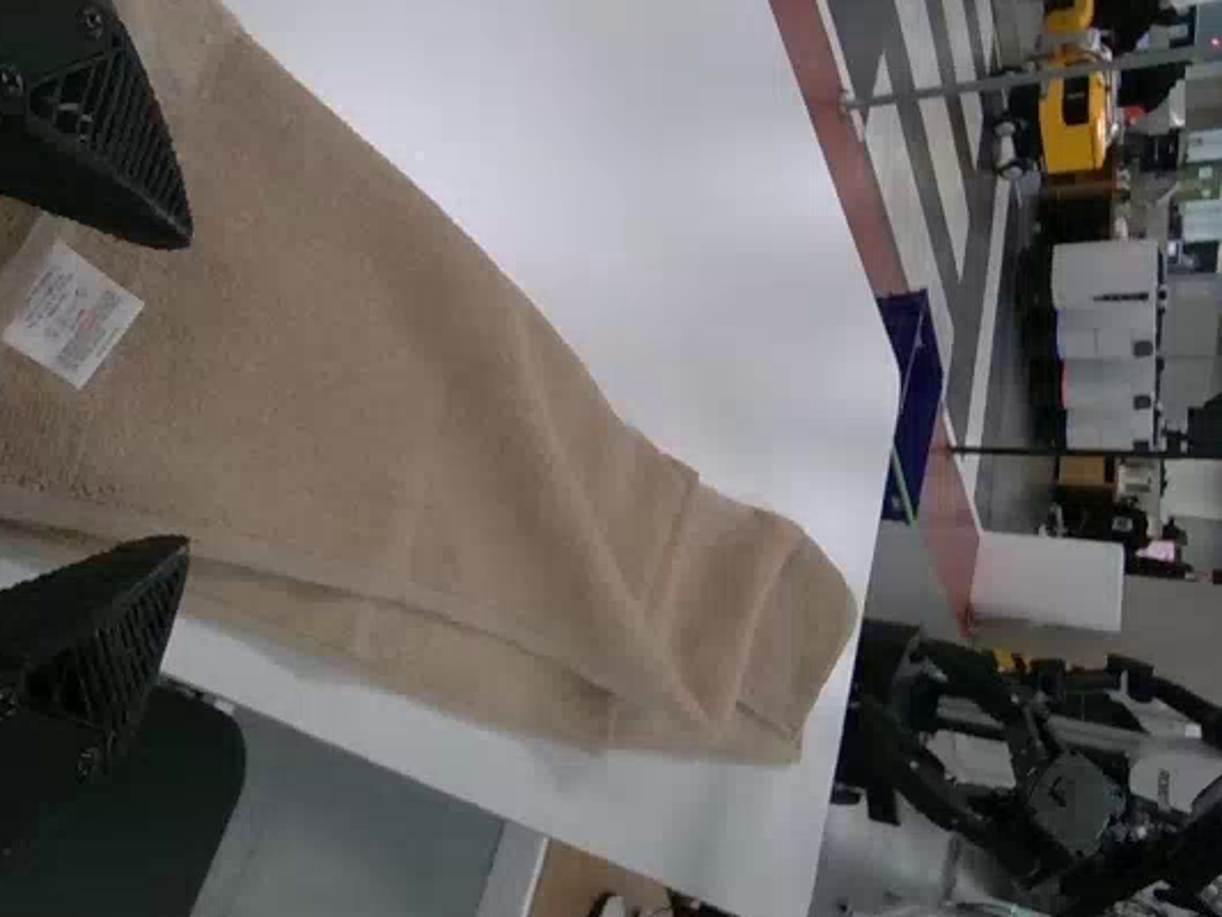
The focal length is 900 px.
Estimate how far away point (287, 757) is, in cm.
139.3
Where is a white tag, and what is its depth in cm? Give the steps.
Pixel: (74, 317)
Endpoints: (36, 361), (99, 274)
Size in pixels = √((99 - 36)² + (361 - 274)²) = 107 px
Actual size ≈ 2.7 cm
Depth = focal length × actual size / size in pixels = 900 × 2.7 / 107 = 22.7 cm
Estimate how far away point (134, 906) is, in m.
0.784
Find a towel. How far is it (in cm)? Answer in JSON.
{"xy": [402, 477], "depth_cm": 35.5}
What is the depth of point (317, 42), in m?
0.322
